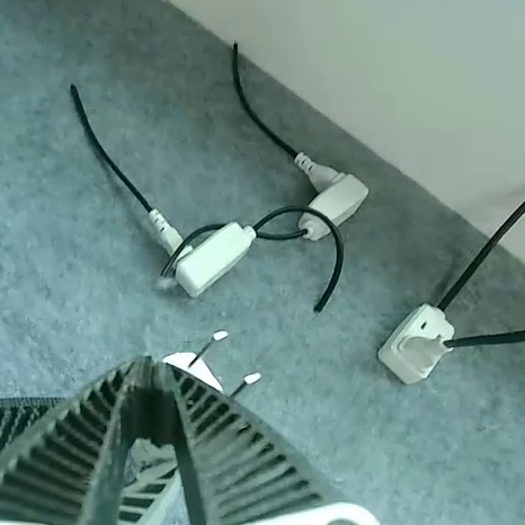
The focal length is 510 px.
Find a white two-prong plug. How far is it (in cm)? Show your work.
Position in the image: (415, 348)
Edges: (394, 373), (443, 314)
Apparent span = √((443 - 394)² + (373 - 314)²) = 77 px
Physical span ≈ 4.8 cm
Distance = focal length · physical span / apparent span = 510 · 4.8 / 77 = 31.8 cm
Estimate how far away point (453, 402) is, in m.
0.328
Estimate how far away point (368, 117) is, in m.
0.397
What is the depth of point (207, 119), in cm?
38.6
